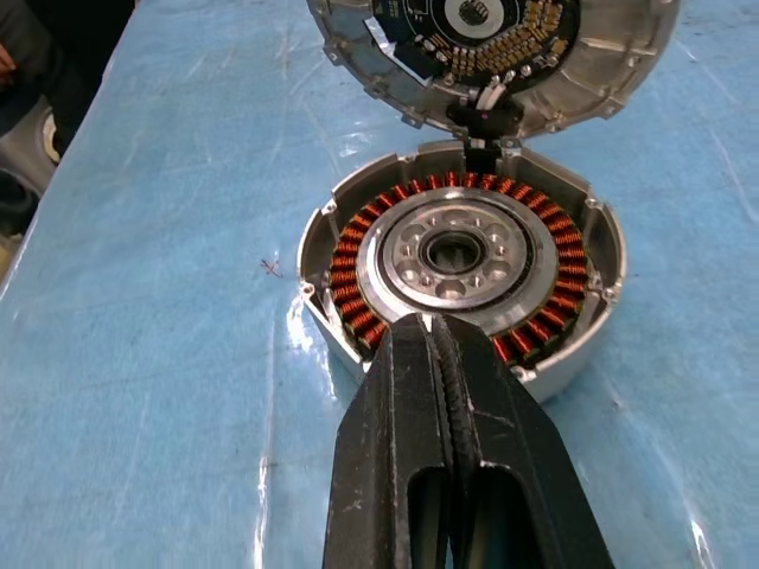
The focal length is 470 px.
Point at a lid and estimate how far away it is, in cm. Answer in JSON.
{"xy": [489, 70], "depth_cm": 13.8}
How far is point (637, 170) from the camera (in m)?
0.192
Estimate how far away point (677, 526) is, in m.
0.119
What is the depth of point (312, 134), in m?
0.242
